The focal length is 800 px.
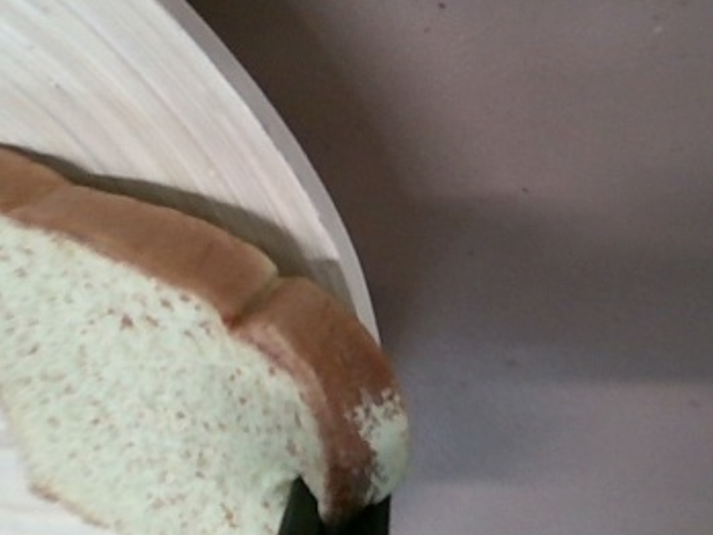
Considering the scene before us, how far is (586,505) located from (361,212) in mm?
121

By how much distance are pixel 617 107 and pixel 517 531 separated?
152 millimetres

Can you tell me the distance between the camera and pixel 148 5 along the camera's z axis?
140 mm

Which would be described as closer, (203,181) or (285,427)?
(285,427)

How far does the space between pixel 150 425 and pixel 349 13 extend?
0.10 m

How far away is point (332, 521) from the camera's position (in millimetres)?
145

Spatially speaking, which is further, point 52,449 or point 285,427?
point 52,449

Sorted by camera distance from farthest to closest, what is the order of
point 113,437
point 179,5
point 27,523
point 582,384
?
1. point 27,523
2. point 582,384
3. point 113,437
4. point 179,5

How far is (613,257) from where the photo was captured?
196 millimetres

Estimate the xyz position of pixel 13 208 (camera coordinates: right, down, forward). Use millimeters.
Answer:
(-73, -13, 173)

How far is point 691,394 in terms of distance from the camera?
0.703 feet

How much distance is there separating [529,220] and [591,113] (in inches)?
1.25

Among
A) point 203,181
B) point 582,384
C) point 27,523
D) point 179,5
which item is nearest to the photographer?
point 179,5

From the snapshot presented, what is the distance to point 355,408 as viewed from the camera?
0.14 meters

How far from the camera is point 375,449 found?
5.64 inches

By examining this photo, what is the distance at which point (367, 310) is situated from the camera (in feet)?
0.56

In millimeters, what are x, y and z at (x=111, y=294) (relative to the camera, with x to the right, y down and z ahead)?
(-50, 5, 166)

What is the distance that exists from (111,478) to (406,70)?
12.5 centimetres

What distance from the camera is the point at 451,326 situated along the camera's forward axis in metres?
0.22

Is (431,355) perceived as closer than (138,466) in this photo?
No

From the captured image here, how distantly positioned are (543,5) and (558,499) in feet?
0.51

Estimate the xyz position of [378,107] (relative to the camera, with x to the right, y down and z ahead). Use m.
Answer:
(0.005, -0.038, 0.189)

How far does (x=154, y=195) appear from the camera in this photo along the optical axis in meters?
0.18
